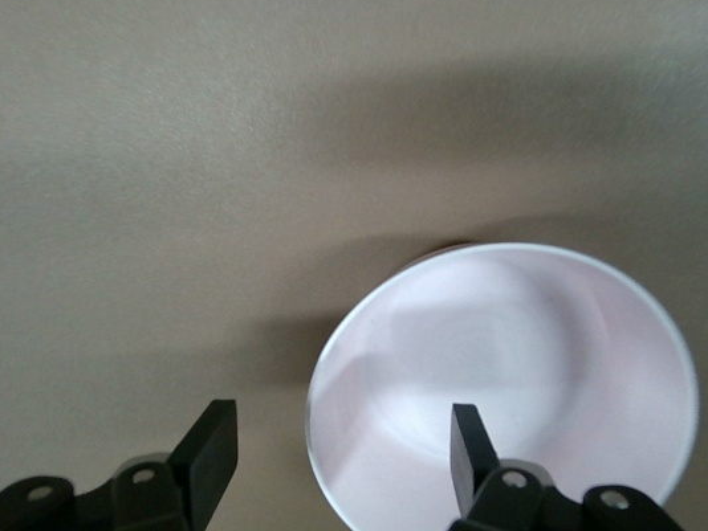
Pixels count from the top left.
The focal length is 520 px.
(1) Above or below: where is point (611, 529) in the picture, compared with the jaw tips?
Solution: Below.
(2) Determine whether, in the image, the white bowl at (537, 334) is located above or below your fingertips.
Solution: Above.
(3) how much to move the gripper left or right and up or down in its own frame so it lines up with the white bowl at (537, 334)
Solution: Right by 0.071 m, up by 0.028 m.
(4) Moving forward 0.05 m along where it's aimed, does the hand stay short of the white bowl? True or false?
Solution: False.
